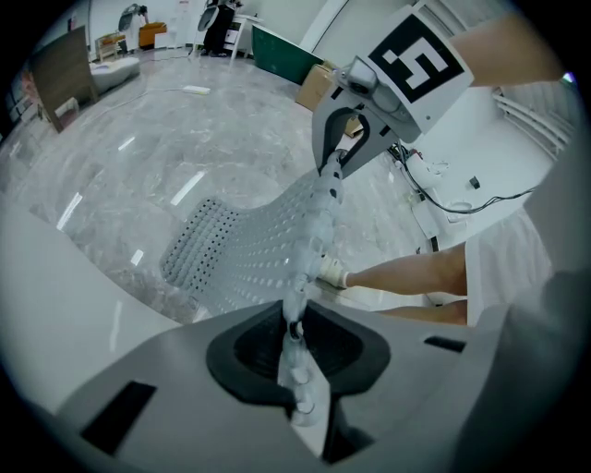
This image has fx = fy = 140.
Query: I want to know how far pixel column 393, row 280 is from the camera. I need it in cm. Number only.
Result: 39.5
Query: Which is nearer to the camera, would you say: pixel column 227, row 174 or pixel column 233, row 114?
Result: pixel column 227, row 174
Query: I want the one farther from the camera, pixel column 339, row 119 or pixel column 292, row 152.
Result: pixel column 292, row 152
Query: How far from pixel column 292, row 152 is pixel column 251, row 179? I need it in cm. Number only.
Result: 39.2
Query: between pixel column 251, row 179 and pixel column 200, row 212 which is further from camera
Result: pixel column 251, row 179
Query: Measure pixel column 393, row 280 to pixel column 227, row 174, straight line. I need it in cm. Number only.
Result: 82.7
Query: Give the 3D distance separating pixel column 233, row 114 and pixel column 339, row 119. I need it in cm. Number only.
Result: 109.9
